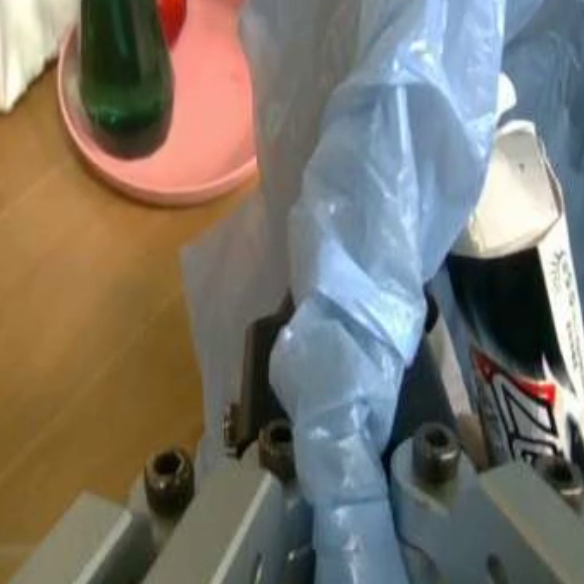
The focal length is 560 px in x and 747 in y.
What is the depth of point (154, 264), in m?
0.455
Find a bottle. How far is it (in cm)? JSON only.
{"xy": [124, 86], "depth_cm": 44.0}
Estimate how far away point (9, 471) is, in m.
0.385
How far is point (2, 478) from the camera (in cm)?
38.4
